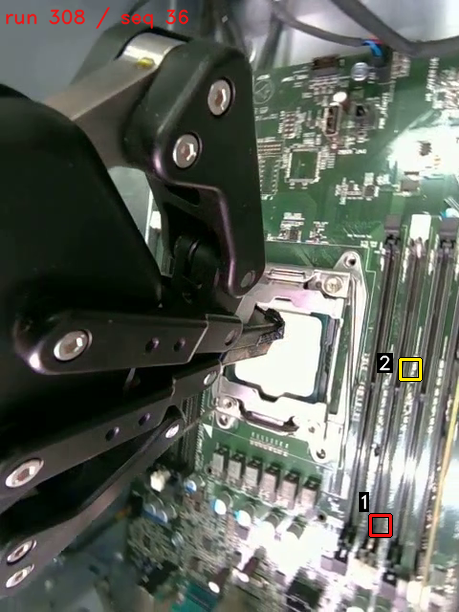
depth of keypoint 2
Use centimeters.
16.4
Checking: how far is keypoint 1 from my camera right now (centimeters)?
17.1
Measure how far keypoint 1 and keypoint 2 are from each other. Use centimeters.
7.3
